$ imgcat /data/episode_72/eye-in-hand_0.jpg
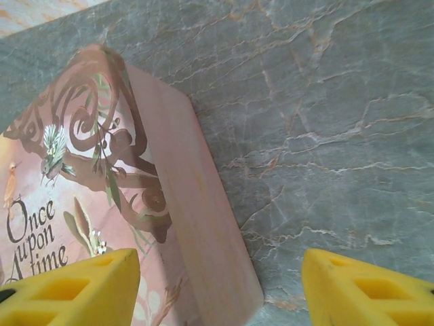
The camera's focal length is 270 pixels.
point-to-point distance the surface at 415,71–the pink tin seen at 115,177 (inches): 6.6
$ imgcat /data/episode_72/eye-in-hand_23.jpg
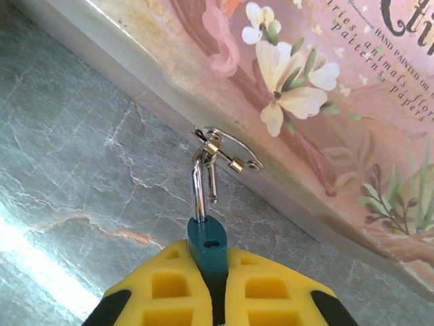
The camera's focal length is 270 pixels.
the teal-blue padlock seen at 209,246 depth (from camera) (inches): 3.0
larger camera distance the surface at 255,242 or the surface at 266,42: surface at 255,242
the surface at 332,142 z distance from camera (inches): 3.4
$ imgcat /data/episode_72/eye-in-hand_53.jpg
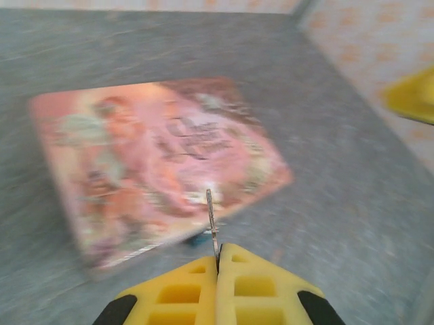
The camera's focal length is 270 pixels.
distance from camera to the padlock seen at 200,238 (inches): 13.1
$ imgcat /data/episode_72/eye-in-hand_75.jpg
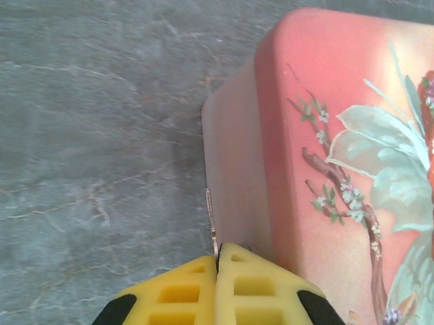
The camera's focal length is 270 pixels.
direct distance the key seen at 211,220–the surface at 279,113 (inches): 3.4
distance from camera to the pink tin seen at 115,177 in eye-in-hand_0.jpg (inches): 4.9
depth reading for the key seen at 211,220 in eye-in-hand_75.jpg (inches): 5.9
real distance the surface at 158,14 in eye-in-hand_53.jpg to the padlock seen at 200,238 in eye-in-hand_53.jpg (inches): 18.1
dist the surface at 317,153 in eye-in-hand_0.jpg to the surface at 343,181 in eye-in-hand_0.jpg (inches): 0.9
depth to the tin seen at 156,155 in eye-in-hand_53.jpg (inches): 10.6
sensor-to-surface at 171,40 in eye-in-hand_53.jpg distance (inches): 20.2
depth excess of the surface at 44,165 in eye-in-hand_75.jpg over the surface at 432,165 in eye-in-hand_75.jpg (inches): 1.4
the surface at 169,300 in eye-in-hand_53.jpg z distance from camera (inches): 2.8
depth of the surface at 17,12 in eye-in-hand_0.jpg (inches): 14.4
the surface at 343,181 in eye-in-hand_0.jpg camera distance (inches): 6.1
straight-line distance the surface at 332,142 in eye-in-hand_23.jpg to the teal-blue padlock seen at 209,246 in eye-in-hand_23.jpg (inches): 2.0
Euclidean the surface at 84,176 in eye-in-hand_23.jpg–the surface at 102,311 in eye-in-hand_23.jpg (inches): 3.8
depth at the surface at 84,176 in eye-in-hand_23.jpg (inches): 5.5
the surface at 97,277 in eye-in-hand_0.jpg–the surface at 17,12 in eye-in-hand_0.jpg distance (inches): 17.8
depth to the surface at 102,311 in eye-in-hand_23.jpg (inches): 2.2
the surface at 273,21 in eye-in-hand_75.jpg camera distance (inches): 7.0
